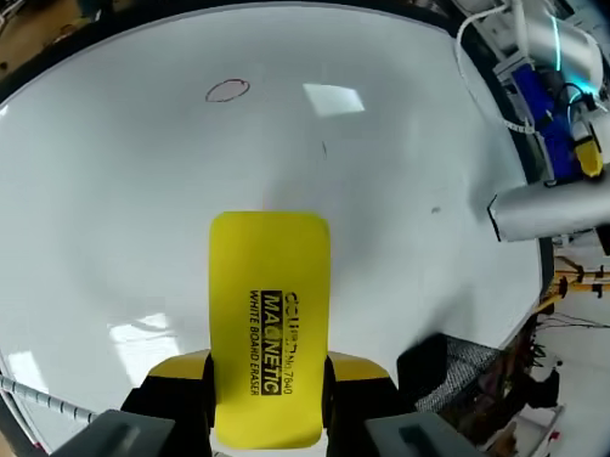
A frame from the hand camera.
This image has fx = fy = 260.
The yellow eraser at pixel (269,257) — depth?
Roughly 0.099 metres.
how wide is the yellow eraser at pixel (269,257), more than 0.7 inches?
yes
